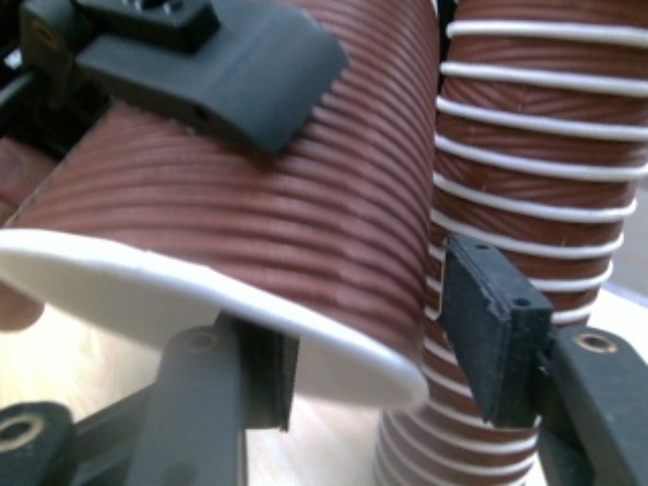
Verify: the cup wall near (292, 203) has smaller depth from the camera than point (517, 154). Yes.
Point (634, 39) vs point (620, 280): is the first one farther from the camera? No.
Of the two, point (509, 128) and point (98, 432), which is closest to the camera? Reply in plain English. The nearer to the camera, of point (509, 128) and point (98, 432), is point (98, 432).
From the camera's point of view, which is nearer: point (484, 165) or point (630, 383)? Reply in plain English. In the comparison between point (484, 165) and point (630, 383), the closer to the camera is point (630, 383).
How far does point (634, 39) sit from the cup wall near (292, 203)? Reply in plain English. The estimated distance from point (634, 39) to the cup wall near (292, 203) is 5.0 inches.
